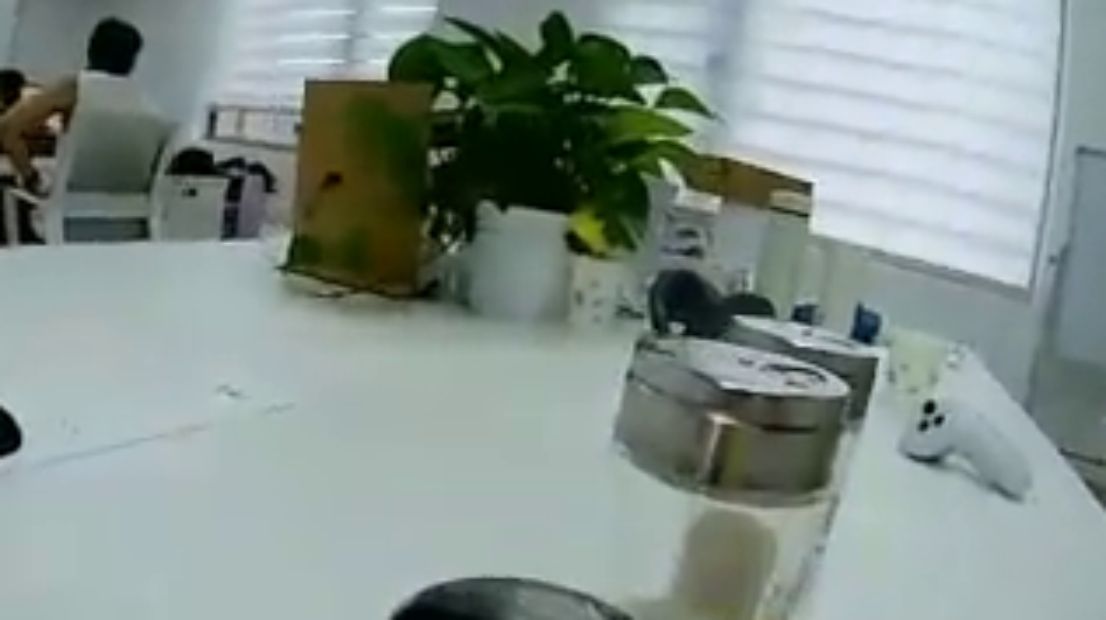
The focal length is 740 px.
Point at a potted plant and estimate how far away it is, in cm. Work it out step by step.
Location: (554, 138)
Edge pixels: (421, 36), (631, 247)
Span in pixels = sqrt((631 - 421)**2 + (247 - 36)**2) = 298 px
Actual span ~ 35.1 cm
Depth = focal length * actual span / span in pixels = 740 * 35.1 / 298 = 87.2 cm
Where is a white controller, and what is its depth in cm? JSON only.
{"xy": [946, 429], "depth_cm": 52.9}
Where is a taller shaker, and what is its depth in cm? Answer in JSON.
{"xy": [726, 429], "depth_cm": 14.6}
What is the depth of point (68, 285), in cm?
63.9
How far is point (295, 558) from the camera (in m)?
0.27
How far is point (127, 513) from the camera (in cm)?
27.0
